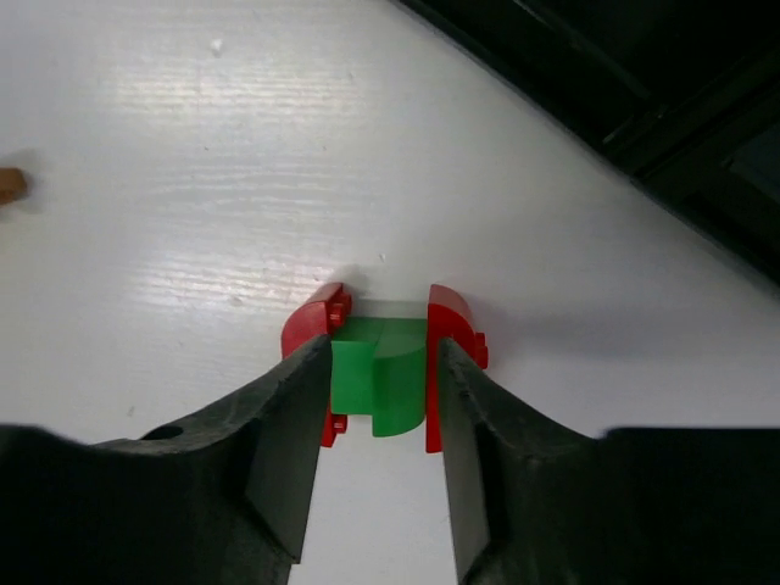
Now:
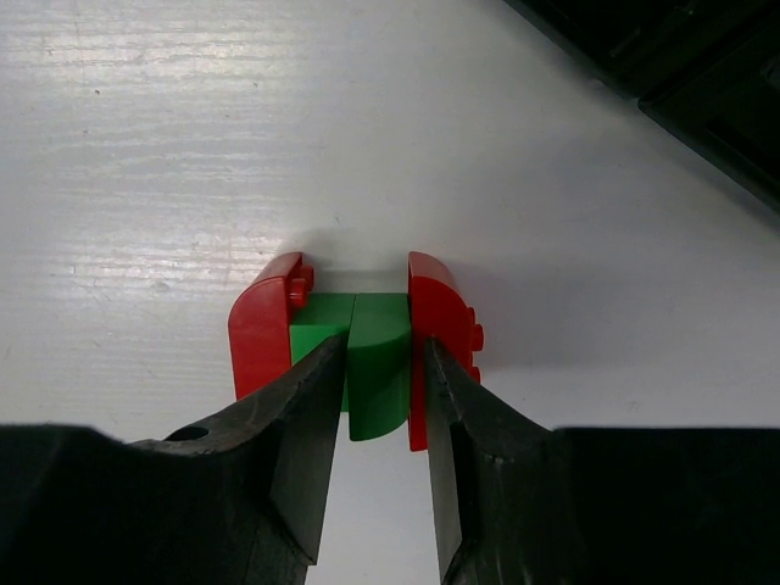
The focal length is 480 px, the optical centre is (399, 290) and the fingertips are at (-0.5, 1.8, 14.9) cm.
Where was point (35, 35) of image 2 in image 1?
[168, 107]
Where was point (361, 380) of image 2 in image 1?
[382, 386]
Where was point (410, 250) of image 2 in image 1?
[432, 283]
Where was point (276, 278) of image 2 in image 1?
[319, 302]
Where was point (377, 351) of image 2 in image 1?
[397, 362]
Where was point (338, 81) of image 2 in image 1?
[389, 148]
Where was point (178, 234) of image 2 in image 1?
[254, 260]
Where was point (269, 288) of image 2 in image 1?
[314, 309]
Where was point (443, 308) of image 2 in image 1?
[453, 331]
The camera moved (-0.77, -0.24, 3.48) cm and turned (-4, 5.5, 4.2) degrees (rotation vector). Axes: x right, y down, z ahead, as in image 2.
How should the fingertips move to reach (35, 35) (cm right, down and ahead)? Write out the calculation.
In image 1: (168, 107)
Lens distortion: small
Corrected for the turn = (168, 107) rotated by (4, -5.5, -4.2) degrees = (85, 77)
Parallax in x = 85 - 35 = 50 px
Pixels from centre = 85 - 399 = -314 px
Depth = (focal length * move right - pixels from centre * move ahead) / parallax = (480 * (-0.77) - (-314) * 3.48) / 50 = (-369.6 - (-1092.72)) / 50 = 723.12 / 50 = 14.5 cm
Right of the camera: about -11.2 cm
Down from the camera: about -7.8 cm
From the fingertips = (right, down, depth) - fingertips = (-11.2, -7.8, 14.5) - (-0.5, 1.8, 14.9) = (-10.7, -9.6, -0.4) cm
If I closed now, would that point be between the fingertips? no
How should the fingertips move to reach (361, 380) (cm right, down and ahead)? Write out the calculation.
In image 1: (382, 386)
Lens distortion: small
Corrected for the turn = (382, 386) rotated by (4, -5.5, -4.2) degrees = (342, 355)
Parallax in y = 355 - 380 = -25 px
Pixels from centre = 355 - 290 = 65 px
Depth = (focal length * move down - pixels from centre * move ahead) / parallax = (480 * (-0.24) - 65 * 3.48) / (-25) = (-115.2 - 226.2) / (-25) = -341.4 / (-25) = 13.7 cm
Right of the camera = (x - centre x) * depth / focal length = (361 - 399) * 13.7 / 480 = -1.1 cm
Down from the camera = (y - centre y) * depth / focal length = (380 - 290) * 13.7 / 480 = 2.6 cm
From the fingertips = (right, down, depth) - fingertips = (-1.1, 2.6, 13.7) - (-0.5, 1.8, 14.9) = (-0.6, 0.8, -1.2) cm
If I closed now, would that point be between the fingertips? yes
